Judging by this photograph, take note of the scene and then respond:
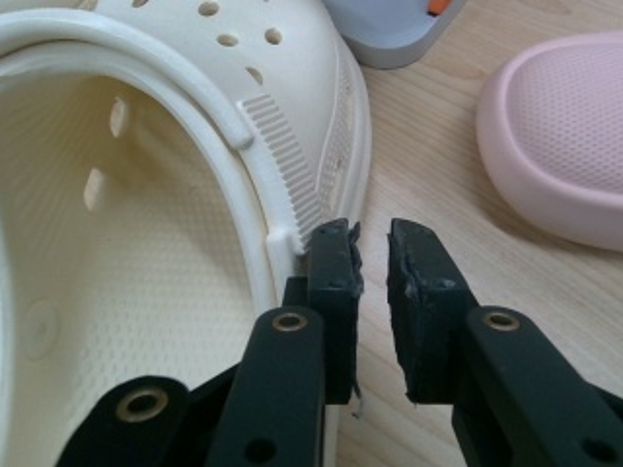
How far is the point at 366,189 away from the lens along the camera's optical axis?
0.586 ft

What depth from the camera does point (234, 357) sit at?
0.16m

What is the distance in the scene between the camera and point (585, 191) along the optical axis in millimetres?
136

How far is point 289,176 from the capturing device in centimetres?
10.0

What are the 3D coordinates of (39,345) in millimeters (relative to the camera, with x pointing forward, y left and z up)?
(156, 97, -40)

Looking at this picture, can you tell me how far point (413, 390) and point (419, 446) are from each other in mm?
73

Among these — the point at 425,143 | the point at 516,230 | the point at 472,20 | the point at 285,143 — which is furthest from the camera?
the point at 472,20

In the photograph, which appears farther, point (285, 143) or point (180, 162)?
point (180, 162)

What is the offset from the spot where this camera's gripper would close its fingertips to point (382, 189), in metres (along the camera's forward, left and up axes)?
(0.066, -0.015, 0.025)

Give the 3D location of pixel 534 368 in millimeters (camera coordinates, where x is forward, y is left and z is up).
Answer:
(58, -32, -19)

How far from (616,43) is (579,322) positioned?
0.11m

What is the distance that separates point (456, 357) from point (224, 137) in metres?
0.07

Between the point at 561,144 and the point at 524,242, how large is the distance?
0.128ft

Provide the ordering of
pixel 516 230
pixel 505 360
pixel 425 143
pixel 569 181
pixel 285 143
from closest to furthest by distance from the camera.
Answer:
1. pixel 505 360
2. pixel 285 143
3. pixel 569 181
4. pixel 516 230
5. pixel 425 143

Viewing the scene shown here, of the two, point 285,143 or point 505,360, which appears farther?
point 285,143

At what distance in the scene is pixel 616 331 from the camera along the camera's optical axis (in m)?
0.14

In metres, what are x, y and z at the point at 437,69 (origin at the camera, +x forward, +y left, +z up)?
(0.199, -0.060, 0.079)

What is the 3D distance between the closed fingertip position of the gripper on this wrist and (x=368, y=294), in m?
0.05

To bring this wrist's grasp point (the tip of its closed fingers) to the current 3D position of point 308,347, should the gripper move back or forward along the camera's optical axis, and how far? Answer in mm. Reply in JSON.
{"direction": "back", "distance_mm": 46}

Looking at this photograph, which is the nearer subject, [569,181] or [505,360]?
[505,360]

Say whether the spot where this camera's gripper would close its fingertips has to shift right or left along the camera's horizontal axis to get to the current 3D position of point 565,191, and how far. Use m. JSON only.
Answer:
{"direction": "right", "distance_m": 0.071}

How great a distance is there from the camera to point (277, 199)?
97 mm

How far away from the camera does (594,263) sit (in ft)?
0.50

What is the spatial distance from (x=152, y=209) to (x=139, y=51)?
0.364ft

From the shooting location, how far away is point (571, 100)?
14.5 centimetres

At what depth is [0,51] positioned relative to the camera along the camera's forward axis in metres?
0.10

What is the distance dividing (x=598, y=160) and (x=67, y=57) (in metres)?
0.16
